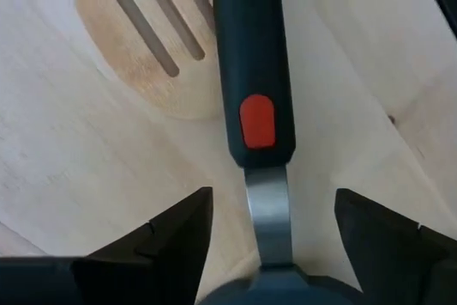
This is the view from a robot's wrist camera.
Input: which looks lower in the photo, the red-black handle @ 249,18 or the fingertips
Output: The fingertips
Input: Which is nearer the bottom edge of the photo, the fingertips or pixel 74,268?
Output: Pixel 74,268
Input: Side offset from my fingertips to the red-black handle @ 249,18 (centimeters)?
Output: Left 1.0 cm
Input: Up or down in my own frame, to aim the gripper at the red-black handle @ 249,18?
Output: Up
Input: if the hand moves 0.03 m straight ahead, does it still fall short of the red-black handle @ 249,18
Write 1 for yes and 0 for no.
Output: 0
